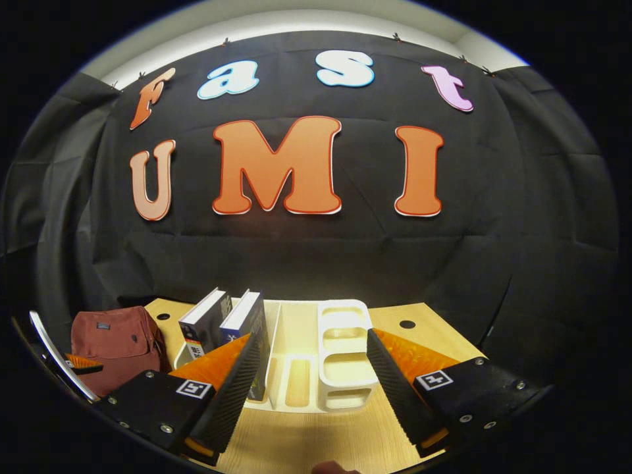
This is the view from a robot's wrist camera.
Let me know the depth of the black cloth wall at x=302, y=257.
From where the picture was taken, the black cloth wall at x=302, y=257 is about 0.606 m away.

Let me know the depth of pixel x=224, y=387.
From where the picture was taken, pixel x=224, y=387 is about 0.068 m away.

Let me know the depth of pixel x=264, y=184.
From where the picture was taken, pixel x=264, y=184 is about 0.530 m away.

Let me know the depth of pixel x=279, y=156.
From where the picture was taken, pixel x=279, y=156 is about 0.512 m away.

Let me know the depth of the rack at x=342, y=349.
From where the picture was taken, the rack at x=342, y=349 is about 0.311 m away.

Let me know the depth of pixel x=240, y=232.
From where the picture was taken, pixel x=240, y=232 is about 0.574 m away.

